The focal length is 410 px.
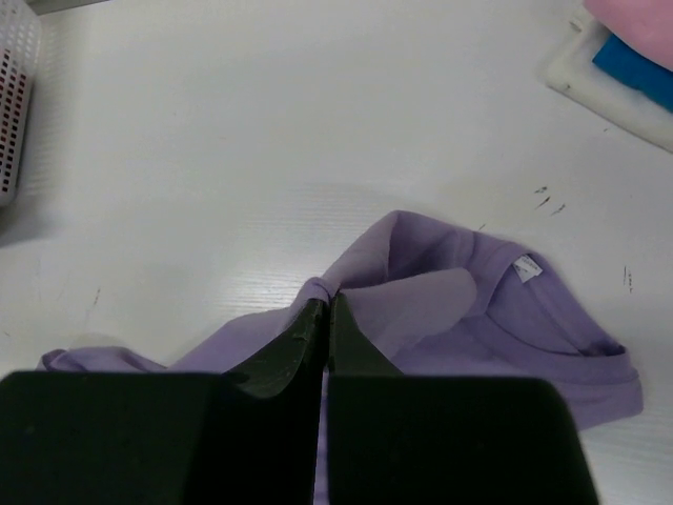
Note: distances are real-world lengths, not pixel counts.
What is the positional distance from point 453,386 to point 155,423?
24mm

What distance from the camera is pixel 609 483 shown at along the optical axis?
1.030ft

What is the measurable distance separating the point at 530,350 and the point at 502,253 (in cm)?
8.2

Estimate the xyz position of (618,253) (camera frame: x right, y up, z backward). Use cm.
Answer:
(22.5, -0.3, -33.6)

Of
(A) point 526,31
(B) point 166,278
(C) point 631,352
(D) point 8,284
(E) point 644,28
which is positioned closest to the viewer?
(E) point 644,28

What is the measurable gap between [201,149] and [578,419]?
45.2cm

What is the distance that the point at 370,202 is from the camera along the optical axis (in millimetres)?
405

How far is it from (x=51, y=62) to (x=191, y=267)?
0.388 metres

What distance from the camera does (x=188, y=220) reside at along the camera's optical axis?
0.463 metres

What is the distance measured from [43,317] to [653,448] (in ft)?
2.097

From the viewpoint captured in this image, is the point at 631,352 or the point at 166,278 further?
the point at 166,278

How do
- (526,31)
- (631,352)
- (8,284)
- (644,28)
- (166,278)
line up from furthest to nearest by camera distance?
(8,284) > (166,278) > (526,31) > (631,352) > (644,28)

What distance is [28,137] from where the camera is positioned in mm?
557

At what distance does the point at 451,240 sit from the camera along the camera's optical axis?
1.156ft

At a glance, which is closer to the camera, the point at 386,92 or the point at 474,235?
the point at 474,235

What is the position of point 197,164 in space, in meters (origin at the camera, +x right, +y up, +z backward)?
(-0.170, 0.097, -0.471)

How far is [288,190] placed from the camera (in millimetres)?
432

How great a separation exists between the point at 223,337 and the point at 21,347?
1.023 ft

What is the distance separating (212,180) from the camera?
0.461 metres

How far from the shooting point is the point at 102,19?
0.553m

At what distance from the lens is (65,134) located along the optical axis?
0.540 metres

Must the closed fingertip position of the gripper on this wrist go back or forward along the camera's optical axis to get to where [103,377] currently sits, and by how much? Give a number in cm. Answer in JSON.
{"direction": "back", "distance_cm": 11.5}

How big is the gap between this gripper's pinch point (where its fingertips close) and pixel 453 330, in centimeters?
22.7

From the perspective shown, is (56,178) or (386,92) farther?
(56,178)

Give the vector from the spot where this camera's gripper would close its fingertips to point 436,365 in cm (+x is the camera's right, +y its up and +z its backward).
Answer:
(8.3, -7.9, -20.0)

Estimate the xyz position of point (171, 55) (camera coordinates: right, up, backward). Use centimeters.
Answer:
(-21.6, 24.1, -50.7)

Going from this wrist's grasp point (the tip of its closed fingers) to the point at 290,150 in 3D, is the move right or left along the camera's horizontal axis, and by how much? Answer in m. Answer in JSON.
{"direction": "left", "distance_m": 0.053}
